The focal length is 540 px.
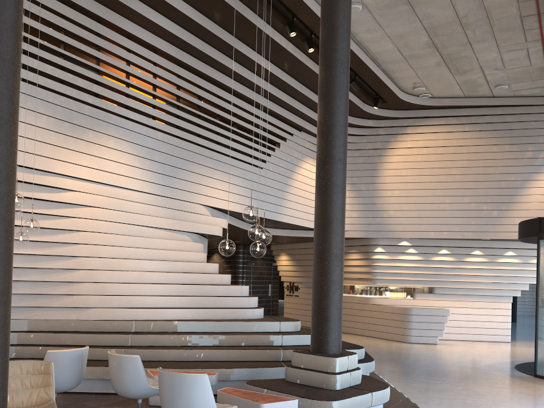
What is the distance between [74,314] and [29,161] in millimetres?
2193

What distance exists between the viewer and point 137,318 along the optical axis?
25.4 feet

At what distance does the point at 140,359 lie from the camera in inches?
211

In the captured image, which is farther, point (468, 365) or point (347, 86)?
point (468, 365)

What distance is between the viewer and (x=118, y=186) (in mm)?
8252

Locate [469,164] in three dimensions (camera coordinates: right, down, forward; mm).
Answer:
(4943, -965, 13664)

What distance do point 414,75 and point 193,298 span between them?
24.0 feet

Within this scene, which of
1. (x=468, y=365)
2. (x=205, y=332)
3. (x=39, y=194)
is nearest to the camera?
(x=39, y=194)

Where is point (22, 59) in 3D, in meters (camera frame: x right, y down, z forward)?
(-2.80, -1.61, 6.30)

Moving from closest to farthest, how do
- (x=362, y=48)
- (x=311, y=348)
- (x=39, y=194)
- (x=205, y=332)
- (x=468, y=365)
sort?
(x=311, y=348), (x=39, y=194), (x=205, y=332), (x=468, y=365), (x=362, y=48)

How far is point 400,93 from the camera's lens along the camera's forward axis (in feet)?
43.2

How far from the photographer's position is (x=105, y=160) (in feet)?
26.1

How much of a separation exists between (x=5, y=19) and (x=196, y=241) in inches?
283

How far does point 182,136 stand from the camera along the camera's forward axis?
9549mm

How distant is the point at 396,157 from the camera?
560 inches

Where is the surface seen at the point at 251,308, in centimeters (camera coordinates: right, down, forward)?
(-34, 172, 875)

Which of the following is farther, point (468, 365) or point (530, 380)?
point (468, 365)

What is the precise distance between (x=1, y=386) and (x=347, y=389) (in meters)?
4.14

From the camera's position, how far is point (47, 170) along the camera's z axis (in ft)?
23.3

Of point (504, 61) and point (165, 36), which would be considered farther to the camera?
point (504, 61)

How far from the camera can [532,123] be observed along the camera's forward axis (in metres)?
13.4

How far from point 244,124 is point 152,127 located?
9.20ft

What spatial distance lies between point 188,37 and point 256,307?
4601 millimetres
